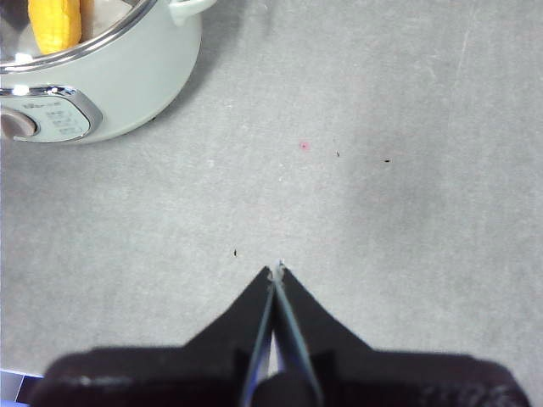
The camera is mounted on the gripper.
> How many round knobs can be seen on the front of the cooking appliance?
There is one round knob.
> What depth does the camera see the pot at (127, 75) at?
12.1 in
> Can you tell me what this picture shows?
A dark gripper reaches over a mostly bare grey surface, with a pale green electric pot holding yellow corn in the top left corner.
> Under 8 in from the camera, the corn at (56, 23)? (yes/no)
No
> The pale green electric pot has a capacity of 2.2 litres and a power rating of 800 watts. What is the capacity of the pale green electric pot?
Its capacity is 2.2 litres.
